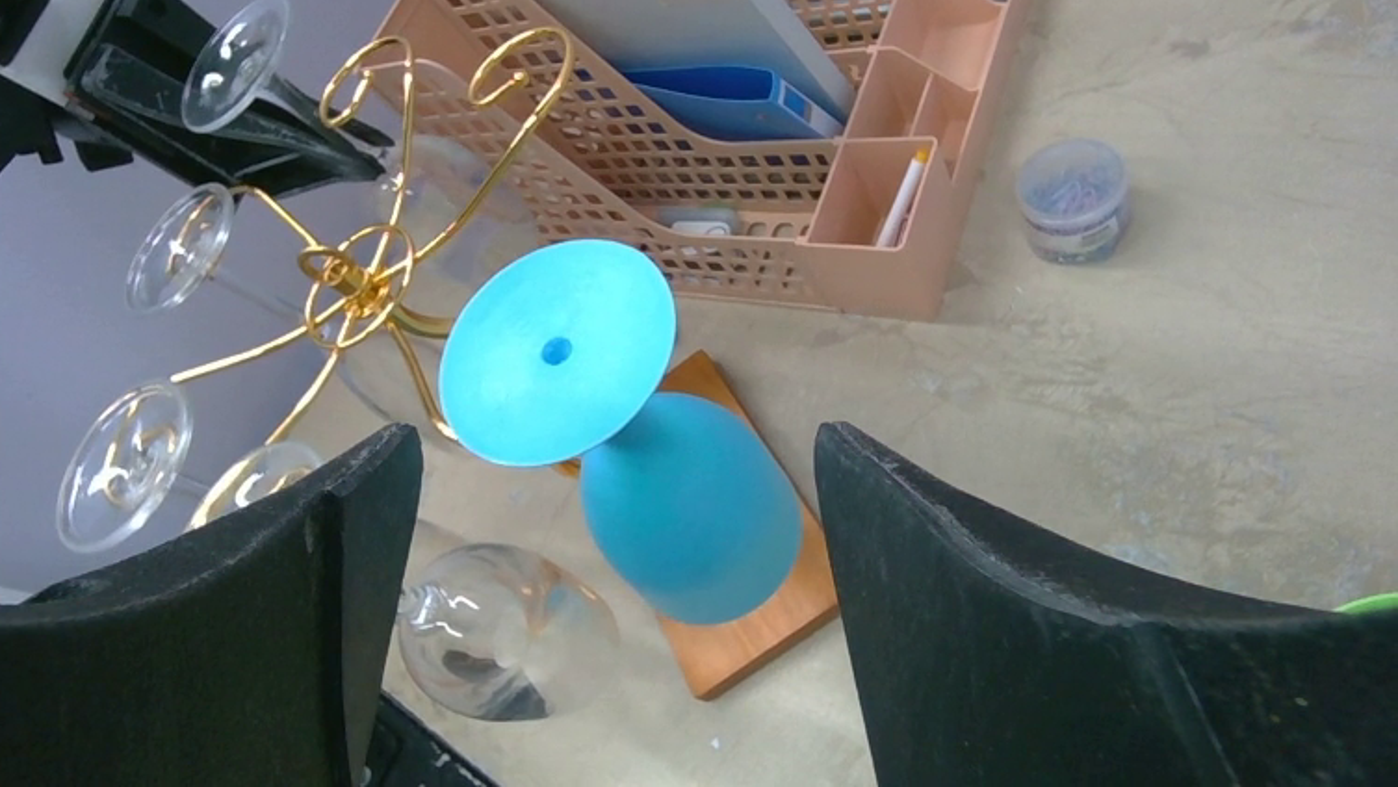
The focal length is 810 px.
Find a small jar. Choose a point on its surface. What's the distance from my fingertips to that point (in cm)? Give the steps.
Where the fingertips would meet: pixel (617, 437), depth ≈ 15.0 cm
Small jar: pixel (1072, 182), depth ≈ 48.0 cm
Forward = object depth − fingertip depth = 48.0 − 15.0 = 33.0 cm
Right of the fingertips ≈ 26.9 cm
Down from the fingertips ≈ -11.8 cm
Total distance = √(forward² + right² + down²) = √(33.0² + 26.9² + (-11.8)²) = 44.2 cm
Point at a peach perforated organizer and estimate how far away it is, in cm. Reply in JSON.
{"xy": [652, 160], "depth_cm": 64.5}
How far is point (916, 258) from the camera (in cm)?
49.1
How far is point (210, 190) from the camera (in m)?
0.374
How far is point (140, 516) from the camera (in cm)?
28.2
